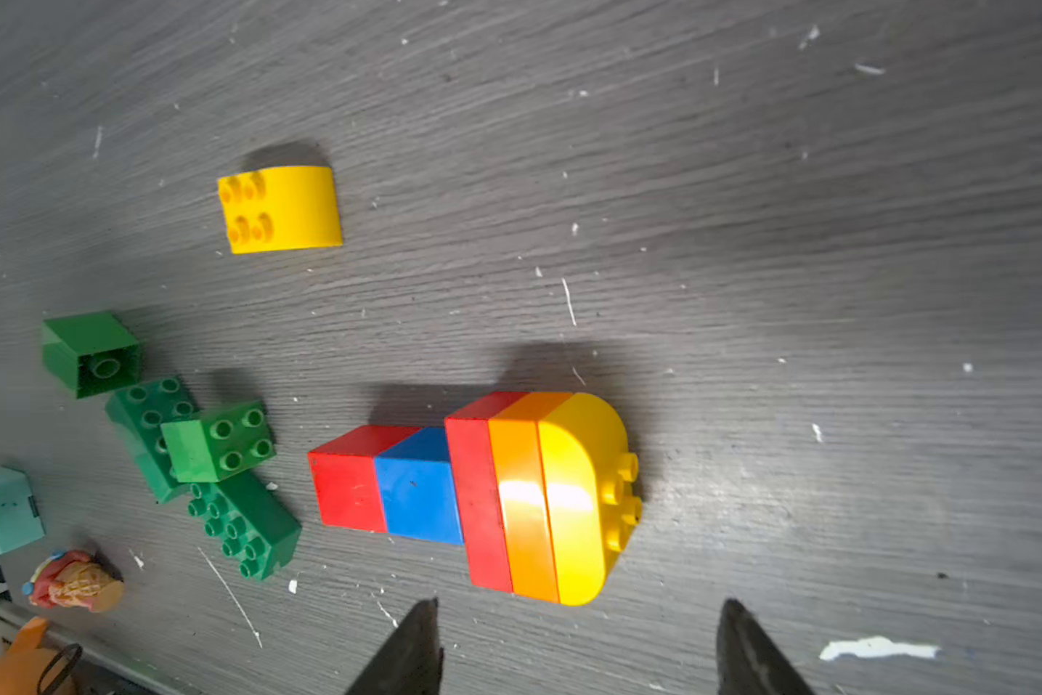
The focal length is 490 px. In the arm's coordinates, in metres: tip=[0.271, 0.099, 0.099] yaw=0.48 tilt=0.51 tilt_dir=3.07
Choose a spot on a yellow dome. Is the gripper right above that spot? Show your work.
Yellow dome: at (585, 498)
Going straight down, the gripper lands at: (698, 451)
Offset right in the picture ≈ -0.025 m
Offset up in the picture ≈ -0.005 m
Picture right, in the arm's axes = (cos(yaw), sin(yaw)) = (cos(0.48), sin(0.48)) = (0.887, 0.462)
Picture up, in the arm's axes = (-sin(yaw), cos(yaw)) = (-0.462, 0.887)
Move = offset right × picture right + offset up × picture up = -0.025 × (0.887, 0.462) + (-0.005) × (-0.462, 0.887) = (-0.020, -0.016) m
New position = tip + move = (0.271, 0.099) + (-0.020, -0.016) = (0.251, 0.083) m
Distance to move = √((-0.020)² + (-0.016)²) = 0.026 m
Lined up (within 0.02 m)? 0.026 ≥ 0.02, so no
